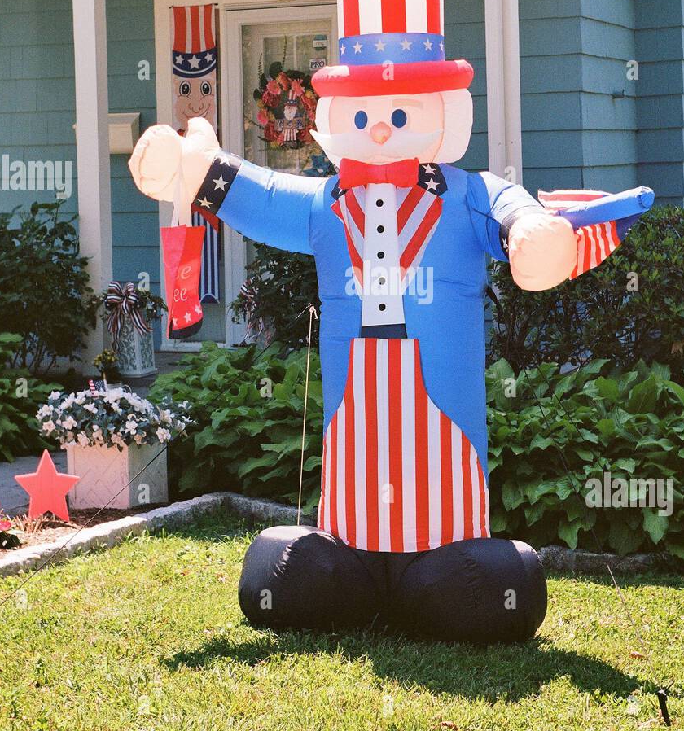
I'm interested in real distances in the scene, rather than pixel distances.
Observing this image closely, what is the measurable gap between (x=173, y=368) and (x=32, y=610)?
4462 millimetres

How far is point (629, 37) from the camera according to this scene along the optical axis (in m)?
8.96

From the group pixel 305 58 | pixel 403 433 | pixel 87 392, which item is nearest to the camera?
pixel 403 433

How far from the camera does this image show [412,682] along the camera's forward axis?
4.13 meters

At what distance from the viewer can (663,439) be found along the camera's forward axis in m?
5.65

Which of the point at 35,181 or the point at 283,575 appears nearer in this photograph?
the point at 283,575

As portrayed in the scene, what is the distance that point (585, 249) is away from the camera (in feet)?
13.8

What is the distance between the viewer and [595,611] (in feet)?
16.0

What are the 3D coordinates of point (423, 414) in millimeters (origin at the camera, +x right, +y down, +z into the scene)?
(249, 151, 4337)

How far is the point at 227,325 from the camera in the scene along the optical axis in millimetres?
9739

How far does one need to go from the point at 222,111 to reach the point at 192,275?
17.6 feet

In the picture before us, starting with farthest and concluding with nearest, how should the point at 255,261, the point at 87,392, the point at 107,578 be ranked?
the point at 255,261, the point at 87,392, the point at 107,578

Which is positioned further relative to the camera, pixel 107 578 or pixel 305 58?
pixel 305 58

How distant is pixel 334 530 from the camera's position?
448 centimetres

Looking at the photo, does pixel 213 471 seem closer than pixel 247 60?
Yes

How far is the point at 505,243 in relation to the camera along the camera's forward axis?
420cm

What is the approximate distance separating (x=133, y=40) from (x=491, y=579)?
648 centimetres

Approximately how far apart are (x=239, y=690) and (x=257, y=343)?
4038 millimetres

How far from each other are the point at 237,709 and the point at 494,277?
3.44m

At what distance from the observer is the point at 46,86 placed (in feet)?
32.4

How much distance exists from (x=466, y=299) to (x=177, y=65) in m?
5.73

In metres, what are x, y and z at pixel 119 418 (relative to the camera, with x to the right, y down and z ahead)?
(-0.96, 0.23, 6.17)

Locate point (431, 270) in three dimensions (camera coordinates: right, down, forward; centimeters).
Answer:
(28, -29, 436)
